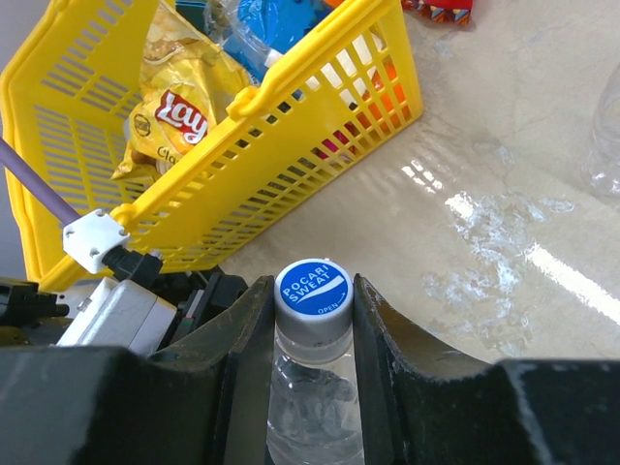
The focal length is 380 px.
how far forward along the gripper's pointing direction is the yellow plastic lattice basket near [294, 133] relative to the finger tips 221 mm.
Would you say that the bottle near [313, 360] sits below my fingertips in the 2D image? Yes.
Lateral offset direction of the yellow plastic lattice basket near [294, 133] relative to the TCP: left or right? Left.
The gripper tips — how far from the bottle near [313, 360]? 30 mm.
